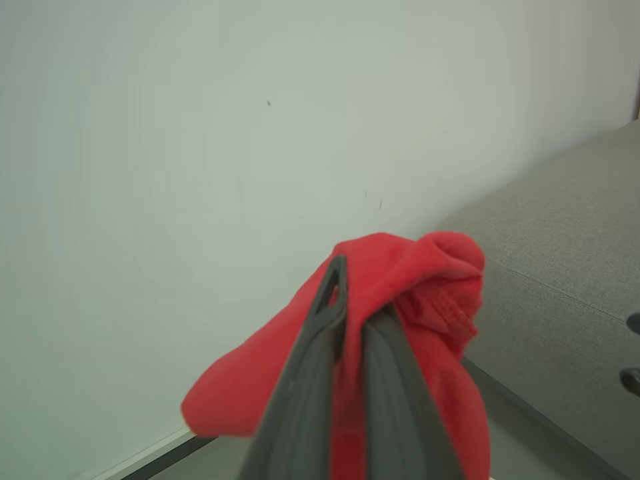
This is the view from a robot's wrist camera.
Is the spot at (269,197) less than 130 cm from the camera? Yes
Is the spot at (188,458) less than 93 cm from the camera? Yes
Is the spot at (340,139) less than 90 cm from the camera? Yes
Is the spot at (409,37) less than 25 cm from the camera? No
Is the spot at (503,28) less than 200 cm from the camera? Yes
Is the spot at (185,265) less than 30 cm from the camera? No
